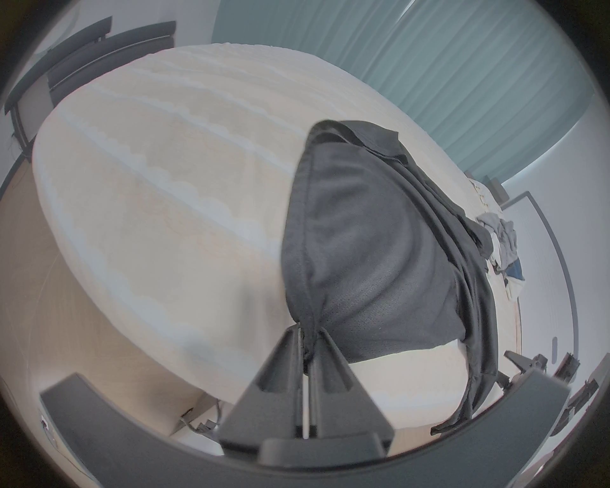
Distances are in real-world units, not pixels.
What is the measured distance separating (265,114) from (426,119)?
1596 mm

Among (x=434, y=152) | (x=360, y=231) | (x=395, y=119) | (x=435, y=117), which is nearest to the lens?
(x=360, y=231)

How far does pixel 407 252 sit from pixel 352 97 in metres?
0.452

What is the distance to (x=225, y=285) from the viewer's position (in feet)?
0.284

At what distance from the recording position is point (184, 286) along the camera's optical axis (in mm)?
78

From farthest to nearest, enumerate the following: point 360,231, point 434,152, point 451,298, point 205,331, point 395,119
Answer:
point 434,152, point 395,119, point 451,298, point 360,231, point 205,331

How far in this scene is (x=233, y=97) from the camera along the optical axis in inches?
6.17

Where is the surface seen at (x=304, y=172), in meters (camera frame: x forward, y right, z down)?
(0.141, 0.000, -0.063)

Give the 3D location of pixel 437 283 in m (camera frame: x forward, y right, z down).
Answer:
(0.158, 0.158, 0.047)

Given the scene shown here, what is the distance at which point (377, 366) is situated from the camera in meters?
0.105

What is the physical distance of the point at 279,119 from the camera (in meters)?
0.168

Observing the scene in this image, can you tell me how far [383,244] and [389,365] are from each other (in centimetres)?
10.5

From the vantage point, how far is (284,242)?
4.32 inches

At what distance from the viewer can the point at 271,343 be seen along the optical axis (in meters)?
0.084

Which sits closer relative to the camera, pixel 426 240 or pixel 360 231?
pixel 360 231

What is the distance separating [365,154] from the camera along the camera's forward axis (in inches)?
7.68

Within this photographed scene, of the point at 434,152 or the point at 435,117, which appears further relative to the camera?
the point at 435,117

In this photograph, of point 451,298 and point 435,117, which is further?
point 435,117

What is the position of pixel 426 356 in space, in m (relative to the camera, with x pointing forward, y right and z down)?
(0.120, 0.124, 0.114)

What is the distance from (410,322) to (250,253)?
0.484ft

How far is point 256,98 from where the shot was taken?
171mm

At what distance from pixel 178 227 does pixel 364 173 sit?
0.612 ft

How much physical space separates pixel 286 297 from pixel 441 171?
62.5 cm
